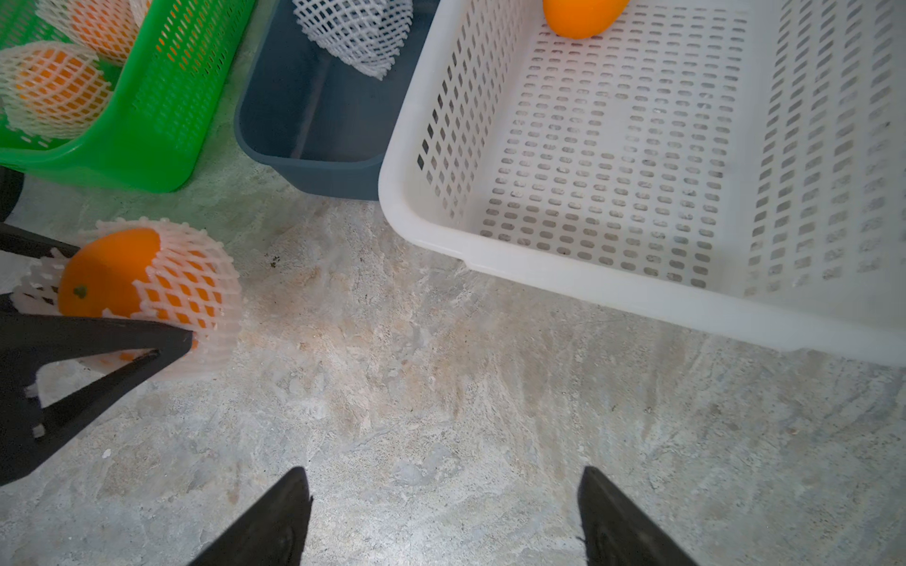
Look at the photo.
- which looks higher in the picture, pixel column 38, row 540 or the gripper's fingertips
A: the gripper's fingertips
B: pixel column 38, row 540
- A
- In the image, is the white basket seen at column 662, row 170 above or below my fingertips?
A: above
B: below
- A
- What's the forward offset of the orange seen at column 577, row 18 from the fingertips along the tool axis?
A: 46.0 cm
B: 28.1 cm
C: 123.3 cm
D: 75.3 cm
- B
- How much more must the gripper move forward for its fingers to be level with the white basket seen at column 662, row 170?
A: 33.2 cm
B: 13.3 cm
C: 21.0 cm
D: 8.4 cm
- C
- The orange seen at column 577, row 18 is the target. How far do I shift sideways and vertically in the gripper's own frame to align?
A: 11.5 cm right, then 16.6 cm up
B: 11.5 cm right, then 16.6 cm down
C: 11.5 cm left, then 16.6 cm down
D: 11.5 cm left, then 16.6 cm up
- A
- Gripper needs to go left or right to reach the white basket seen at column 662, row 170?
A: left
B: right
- B
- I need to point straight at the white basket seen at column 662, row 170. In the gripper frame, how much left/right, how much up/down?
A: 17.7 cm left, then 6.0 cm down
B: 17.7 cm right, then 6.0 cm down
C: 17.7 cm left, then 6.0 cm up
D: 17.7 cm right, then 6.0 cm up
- D
